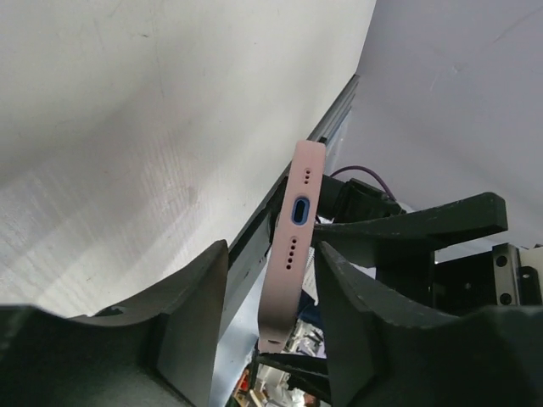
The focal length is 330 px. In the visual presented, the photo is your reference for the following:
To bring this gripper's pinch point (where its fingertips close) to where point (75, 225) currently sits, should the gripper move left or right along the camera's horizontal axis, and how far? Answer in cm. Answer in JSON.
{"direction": "left", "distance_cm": 8.1}

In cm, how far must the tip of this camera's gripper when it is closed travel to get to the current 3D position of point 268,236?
30.8

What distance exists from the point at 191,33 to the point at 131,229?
0.333 ft

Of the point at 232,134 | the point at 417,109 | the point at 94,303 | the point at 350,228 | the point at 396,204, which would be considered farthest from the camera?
the point at 417,109

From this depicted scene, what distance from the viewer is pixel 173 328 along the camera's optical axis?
73 millimetres

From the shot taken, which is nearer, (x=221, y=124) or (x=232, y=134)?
(x=221, y=124)

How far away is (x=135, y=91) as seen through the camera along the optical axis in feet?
0.45

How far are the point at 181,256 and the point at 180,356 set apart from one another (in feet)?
0.56

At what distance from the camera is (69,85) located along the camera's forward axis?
0.11 m

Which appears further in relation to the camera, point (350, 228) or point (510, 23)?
point (510, 23)

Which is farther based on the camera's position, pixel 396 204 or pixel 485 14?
pixel 485 14

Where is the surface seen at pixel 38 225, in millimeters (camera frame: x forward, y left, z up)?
(121, 86, -6)

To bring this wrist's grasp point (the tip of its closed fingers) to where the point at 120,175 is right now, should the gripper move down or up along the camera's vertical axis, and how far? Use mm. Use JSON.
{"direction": "up", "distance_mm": 32}

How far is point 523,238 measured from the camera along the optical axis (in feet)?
2.47

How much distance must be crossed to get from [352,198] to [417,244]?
265mm

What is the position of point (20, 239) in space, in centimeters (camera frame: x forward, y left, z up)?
(11.7, 8.9, -1.1)

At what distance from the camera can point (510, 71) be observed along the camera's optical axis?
0.55m

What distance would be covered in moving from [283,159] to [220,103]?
0.20 metres

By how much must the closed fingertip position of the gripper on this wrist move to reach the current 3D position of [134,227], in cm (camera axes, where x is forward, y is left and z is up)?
(2.7, 7.2, 0.7)

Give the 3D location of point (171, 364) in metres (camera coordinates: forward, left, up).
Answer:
(0.072, 0.022, -0.034)

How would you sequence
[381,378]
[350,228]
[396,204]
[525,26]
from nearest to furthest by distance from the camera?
[381,378]
[350,228]
[396,204]
[525,26]

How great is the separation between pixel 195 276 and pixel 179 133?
10.3 cm

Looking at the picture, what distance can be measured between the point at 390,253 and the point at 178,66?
0.544ft

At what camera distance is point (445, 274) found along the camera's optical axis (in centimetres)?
20.7

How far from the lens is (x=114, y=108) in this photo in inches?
5.17

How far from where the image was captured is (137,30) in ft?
0.41

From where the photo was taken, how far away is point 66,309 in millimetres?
153
